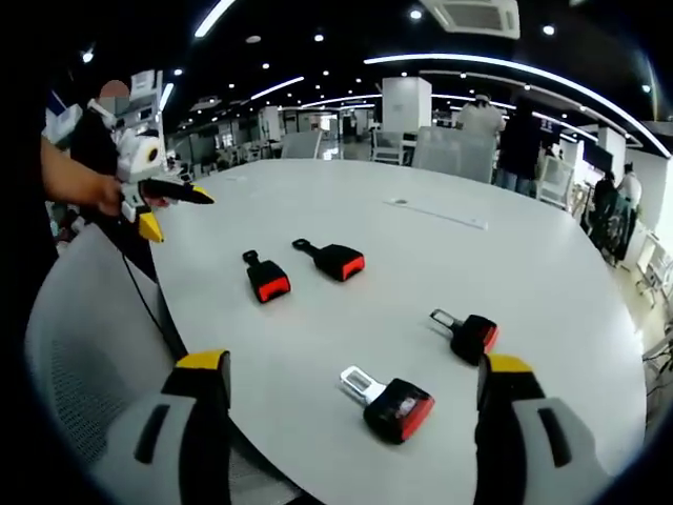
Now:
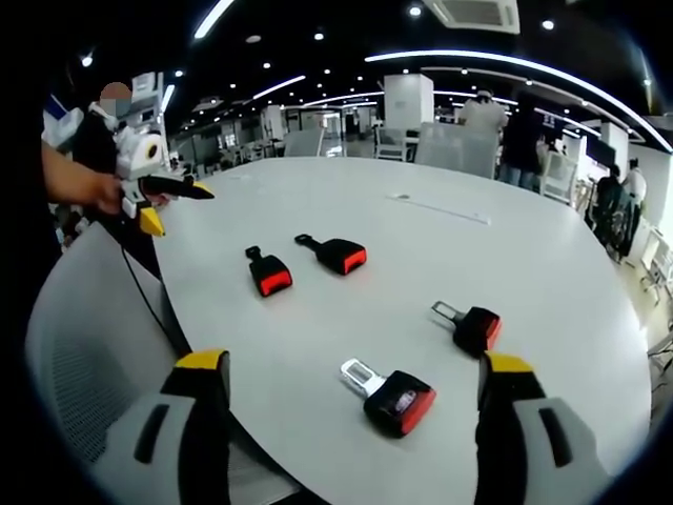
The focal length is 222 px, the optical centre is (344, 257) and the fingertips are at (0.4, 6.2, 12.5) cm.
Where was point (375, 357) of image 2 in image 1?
[374, 364]
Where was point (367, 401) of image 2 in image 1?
[367, 408]
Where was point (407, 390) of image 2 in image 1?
[406, 398]
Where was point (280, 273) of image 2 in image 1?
[278, 278]
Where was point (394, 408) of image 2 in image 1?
[393, 415]
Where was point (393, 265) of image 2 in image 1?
[391, 271]
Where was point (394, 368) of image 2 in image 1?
[394, 376]
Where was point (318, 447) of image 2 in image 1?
[318, 453]
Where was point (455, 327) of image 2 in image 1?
[453, 335]
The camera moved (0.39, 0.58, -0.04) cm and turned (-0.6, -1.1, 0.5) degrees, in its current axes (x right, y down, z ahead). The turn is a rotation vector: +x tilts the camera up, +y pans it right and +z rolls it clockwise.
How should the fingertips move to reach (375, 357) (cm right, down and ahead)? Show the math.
Same point in image 1: (374, 364)
Lens distortion: small
Corrected for the turn = (374, 364) rotated by (0.6, 1.1, -0.5) degrees = (379, 361)
Parallax in x = 379 - 375 = 4 px, too small to triangulate
Estimated depth ≈ 20.9 cm
Right of the camera ≈ 3.2 cm
Down from the camera ≈ 10.2 cm
Offset = (right, down, depth) - fingertips = (3.2, 10.2, 20.9) - (0.4, 6.2, 12.5) = (2.8, 4.0, 8.4) cm
Would closing now pinch that exact spot? no
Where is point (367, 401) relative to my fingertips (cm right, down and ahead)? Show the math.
Same point in image 1: (367, 408)
Lens distortion: too large to triangulate
Estimated depth ≈ 15.0 cm
Right of the camera ≈ 1.8 cm
Down from the camera ≈ 11.5 cm
Offset = (right, down, depth) - fingertips = (1.8, 11.5, 15.0) - (0.4, 6.2, 12.5) = (1.4, 5.3, 2.5) cm
Would closing now pinch that exact spot? no
